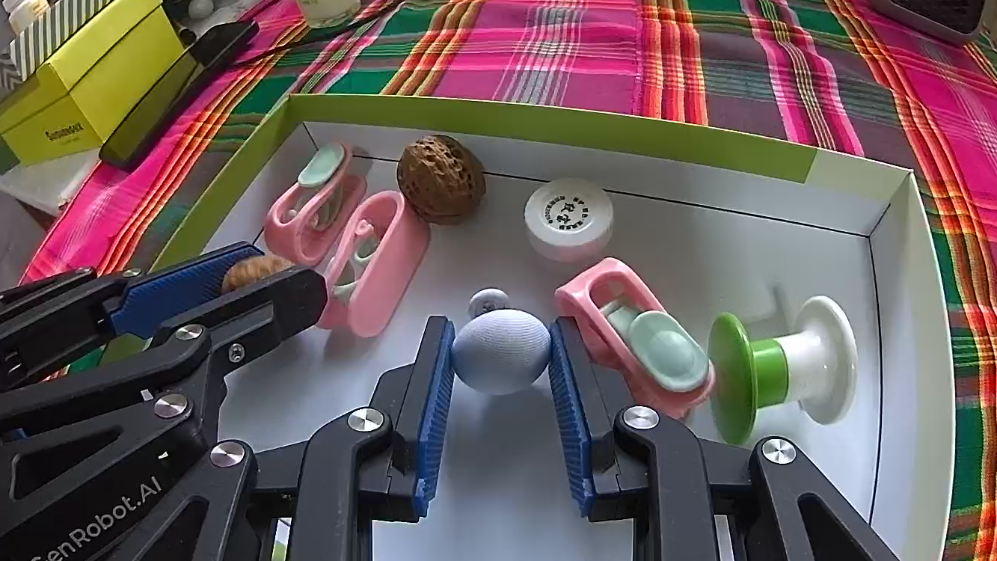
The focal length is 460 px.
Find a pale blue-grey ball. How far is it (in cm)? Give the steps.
Pixel: (499, 354)
Endpoints: (466, 324), (537, 379)
Size in the image = sqrt((537 - 466)^2 + (379 - 324)^2) = 90 px
Real size ≈ 2.3 cm
Depth = focal length * real size / size in the image = 460 * 2.3 / 90 = 11.8 cm
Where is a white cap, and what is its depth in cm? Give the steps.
Pixel: (568, 220)
Endpoints: (523, 221), (613, 221)
Size in the image = 613 - 523 = 90 px
Real size ≈ 2.6 cm
Depth = focal length * real size / size in the image = 460 * 2.6 / 90 = 13.3 cm
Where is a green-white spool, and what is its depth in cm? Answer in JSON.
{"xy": [784, 369], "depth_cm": 8.3}
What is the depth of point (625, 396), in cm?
8.7
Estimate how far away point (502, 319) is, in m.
0.111
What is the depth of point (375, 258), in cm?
13.7
